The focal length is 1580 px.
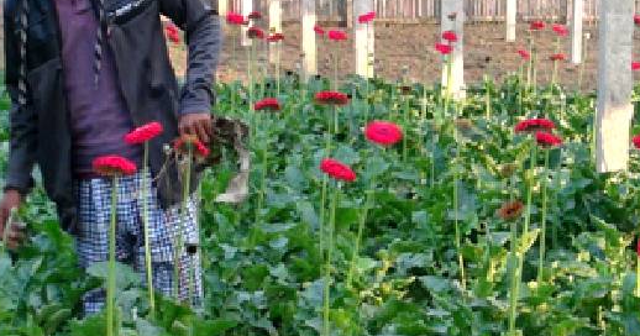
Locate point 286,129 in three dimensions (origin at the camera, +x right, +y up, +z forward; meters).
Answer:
(-0.21, 0.24, 9.59)

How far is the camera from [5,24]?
467cm

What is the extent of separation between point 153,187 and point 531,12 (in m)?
24.9

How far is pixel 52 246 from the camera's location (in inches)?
216

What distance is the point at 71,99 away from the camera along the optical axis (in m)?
4.67

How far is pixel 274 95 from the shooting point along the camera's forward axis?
11.2 m

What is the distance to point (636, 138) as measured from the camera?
4.92 meters

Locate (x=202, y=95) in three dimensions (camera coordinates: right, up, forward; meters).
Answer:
(-0.34, 0.21, 4.54)

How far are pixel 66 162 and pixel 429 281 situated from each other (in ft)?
3.88

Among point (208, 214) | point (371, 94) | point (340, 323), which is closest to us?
point (340, 323)

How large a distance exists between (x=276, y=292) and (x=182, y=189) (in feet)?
2.02

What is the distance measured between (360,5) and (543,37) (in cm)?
1082

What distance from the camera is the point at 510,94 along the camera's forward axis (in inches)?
489

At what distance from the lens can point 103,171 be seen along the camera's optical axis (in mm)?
3795

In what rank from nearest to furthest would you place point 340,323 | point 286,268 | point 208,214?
point 340,323 → point 286,268 → point 208,214

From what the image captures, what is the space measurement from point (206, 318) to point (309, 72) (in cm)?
1195

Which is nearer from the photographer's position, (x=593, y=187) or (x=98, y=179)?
(x=98, y=179)

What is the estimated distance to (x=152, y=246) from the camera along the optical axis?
4857 mm

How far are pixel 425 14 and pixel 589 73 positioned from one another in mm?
12563

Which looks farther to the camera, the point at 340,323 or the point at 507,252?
the point at 507,252

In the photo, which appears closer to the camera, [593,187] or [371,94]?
[593,187]

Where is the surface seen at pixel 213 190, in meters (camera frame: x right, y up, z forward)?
(-0.47, -0.10, 6.96)

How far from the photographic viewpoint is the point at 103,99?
4.65m
